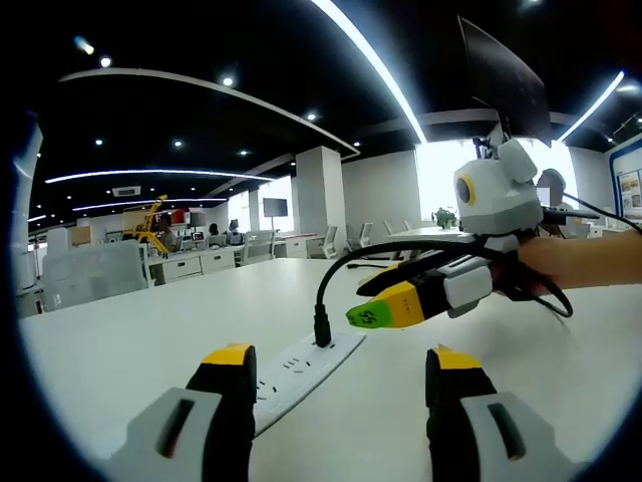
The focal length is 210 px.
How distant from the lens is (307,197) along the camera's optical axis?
432.6 centimetres

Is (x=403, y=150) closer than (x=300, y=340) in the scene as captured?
No

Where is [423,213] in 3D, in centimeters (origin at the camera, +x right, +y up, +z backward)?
(194.1, 74.3, -441.8)

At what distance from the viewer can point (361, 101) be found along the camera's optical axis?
9.255 feet

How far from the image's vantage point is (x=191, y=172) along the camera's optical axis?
390.8 centimetres

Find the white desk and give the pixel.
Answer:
[150,331]

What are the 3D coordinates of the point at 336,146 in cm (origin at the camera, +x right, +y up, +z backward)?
(-0.7, 231.0, -449.3)

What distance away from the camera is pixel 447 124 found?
10.526 ft

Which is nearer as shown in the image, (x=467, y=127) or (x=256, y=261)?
(x=256, y=261)

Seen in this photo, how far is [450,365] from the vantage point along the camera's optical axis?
3.11 inches

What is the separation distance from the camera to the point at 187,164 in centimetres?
381.0

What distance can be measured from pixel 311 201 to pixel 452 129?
10.960 ft

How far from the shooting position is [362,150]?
4.759m

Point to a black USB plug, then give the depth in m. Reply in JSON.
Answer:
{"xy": [322, 329], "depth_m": 0.195}

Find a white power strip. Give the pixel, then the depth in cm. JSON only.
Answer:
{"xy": [301, 374], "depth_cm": 15.6}

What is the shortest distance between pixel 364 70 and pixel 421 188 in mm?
2929

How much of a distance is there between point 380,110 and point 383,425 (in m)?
3.956

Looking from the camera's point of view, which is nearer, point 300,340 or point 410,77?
point 300,340

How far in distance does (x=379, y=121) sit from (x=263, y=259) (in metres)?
3.218

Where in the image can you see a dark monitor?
[507,80]

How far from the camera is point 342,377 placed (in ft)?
0.505
